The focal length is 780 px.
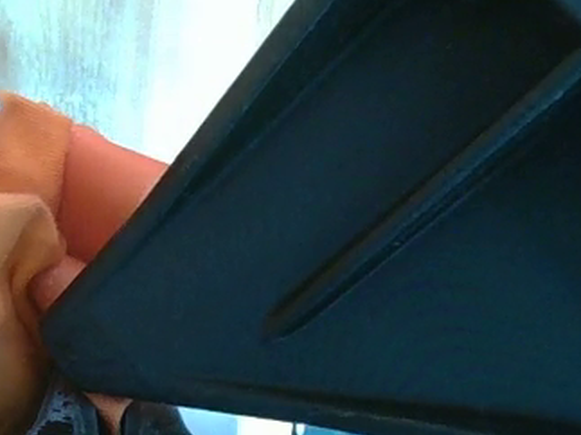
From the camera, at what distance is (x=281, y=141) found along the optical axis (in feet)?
0.308

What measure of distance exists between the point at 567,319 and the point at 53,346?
67 mm

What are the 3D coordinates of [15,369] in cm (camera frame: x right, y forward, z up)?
(-4.4, 11.7, -2.4)

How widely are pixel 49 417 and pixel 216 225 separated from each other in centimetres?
3.6

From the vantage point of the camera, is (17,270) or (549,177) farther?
(17,270)

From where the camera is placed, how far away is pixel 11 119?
0.122m

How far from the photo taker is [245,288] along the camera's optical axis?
9.9cm

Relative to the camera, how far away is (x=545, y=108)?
0.079 metres

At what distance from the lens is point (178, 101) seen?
0.188m

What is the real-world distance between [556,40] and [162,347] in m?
0.058

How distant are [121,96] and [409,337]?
0.095 metres

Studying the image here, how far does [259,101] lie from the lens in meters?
0.088

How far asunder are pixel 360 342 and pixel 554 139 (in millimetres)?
30

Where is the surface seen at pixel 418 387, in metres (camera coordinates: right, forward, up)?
(0.014, 0.094, -0.020)

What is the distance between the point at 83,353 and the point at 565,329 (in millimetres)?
62

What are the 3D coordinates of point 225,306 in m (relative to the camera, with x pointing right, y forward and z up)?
(-0.009, 0.100, -0.011)

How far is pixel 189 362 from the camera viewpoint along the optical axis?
0.103 metres

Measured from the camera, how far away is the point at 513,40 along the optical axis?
0.084 metres

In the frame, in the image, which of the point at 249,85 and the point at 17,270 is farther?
the point at 17,270

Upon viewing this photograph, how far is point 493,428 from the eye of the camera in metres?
0.090

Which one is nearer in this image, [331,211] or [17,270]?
[331,211]
